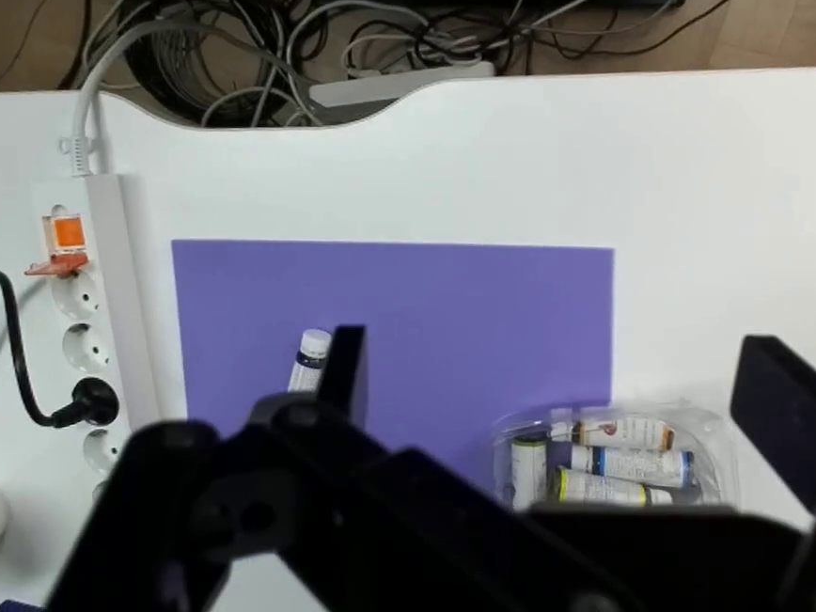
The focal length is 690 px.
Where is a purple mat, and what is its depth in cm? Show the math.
Position in the image: (423, 310)
Edges: (184, 361), (610, 370)
Apparent size = √((610 - 184)² + (370 - 361)²) = 426 px
Real size ≈ 32.6 cm
Depth = focal length · real size / apparent size = 690 · 32.6 / 426 = 52.8 cm
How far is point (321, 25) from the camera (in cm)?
123.3
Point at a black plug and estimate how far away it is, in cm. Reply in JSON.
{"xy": [96, 400], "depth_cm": 52.4}
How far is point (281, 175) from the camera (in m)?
0.501
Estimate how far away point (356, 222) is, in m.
0.496
